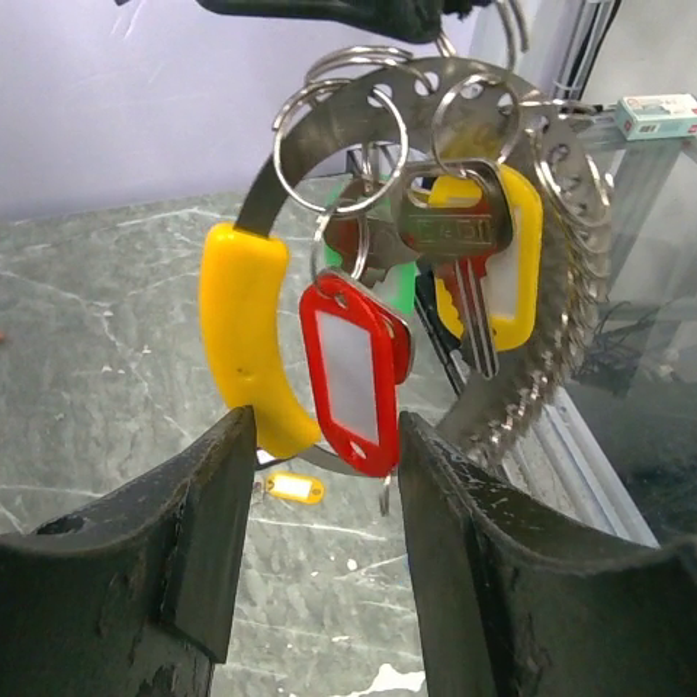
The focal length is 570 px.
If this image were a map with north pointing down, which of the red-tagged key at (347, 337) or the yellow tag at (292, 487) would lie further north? the yellow tag
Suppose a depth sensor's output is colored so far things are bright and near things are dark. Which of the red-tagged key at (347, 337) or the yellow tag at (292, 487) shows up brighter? the yellow tag
